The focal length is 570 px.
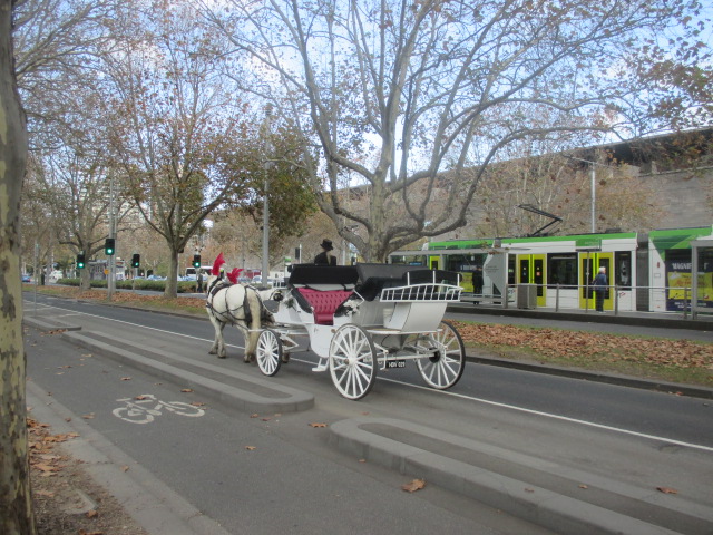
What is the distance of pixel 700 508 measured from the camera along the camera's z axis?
14.0 feet

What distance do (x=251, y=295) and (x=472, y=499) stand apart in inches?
280

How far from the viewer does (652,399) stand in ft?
28.2

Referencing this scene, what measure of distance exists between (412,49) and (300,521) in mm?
14290

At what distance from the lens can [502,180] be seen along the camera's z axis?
24719 mm

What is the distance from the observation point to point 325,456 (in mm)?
5562

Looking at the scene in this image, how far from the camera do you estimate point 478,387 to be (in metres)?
9.16

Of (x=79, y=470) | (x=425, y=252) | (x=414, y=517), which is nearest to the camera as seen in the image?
(x=414, y=517)

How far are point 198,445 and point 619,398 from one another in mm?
6261

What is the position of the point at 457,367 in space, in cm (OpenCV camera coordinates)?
(168, 166, 945)

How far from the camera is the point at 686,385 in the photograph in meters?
9.08

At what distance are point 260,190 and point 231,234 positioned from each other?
2885cm

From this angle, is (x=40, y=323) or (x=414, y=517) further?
(x=40, y=323)

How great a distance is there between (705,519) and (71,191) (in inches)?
1798

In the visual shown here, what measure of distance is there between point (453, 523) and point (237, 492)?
1.75m

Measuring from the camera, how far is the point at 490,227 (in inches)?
1430

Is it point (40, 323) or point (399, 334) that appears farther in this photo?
point (40, 323)

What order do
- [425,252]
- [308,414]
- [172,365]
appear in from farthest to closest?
[425,252]
[172,365]
[308,414]

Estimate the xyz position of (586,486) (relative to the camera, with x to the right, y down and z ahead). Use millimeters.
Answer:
(1855, 1766, 4566)

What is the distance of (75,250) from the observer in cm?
6712

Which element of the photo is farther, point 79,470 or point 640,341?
point 640,341

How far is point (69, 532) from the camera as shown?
362cm

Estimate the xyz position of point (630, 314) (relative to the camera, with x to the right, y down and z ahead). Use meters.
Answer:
(9.87, 1.71, 20.42)
